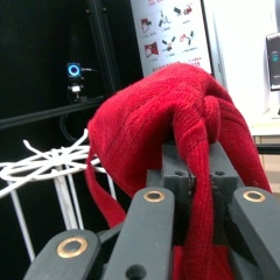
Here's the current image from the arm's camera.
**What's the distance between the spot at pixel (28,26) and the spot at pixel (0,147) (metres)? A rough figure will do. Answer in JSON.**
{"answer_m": 0.6}

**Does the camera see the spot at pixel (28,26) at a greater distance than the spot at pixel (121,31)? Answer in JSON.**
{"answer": false}

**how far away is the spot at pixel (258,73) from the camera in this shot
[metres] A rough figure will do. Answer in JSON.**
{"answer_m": 1.4}

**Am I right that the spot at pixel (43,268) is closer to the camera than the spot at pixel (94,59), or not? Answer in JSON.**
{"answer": true}

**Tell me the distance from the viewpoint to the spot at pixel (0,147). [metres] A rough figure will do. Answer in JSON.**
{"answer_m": 1.2}

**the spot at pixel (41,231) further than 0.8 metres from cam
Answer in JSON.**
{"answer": true}

